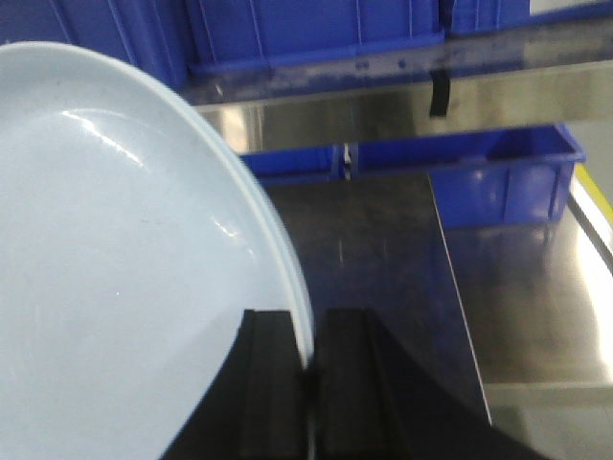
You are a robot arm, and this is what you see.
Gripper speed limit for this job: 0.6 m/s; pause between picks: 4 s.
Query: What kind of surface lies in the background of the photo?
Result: Shiny, metallic-looking surfaces
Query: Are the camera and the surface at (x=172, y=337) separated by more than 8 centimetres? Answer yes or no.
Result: yes
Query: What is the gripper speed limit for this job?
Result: 0.6 m/s
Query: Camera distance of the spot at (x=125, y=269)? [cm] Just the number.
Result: 16.0
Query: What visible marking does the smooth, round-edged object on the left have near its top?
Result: It has a bright, curved streak of reflected light.
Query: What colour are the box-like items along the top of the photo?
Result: Blue
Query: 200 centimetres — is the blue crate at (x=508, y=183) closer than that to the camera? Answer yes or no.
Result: yes
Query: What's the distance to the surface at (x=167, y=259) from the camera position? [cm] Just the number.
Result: 15.6
